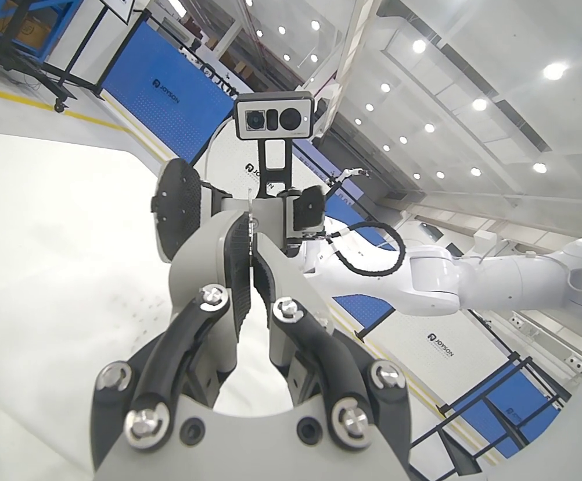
Distance of the spot at pixel (x=503, y=39) from camera < 7.7 ft?
[A] Yes
[B] No
B
what depth is the spot at pixel (x=458, y=232) at
[A] 11.3 ft
[B] 20.4 ft
[C] 6.2 ft
[D] 37.1 ft
B
Straight-line distance, the spot at pixel (x=419, y=171) to the spot at pixel (x=68, y=215)?
[A] 25.0 ft
[B] 13.7 ft
A
